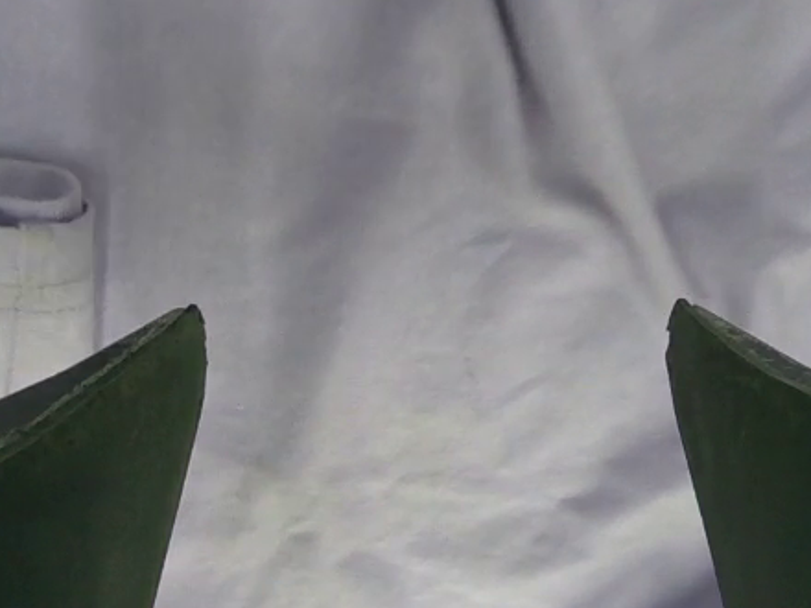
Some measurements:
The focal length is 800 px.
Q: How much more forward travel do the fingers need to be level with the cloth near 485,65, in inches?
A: 2.4in
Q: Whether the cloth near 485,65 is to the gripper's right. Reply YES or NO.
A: YES
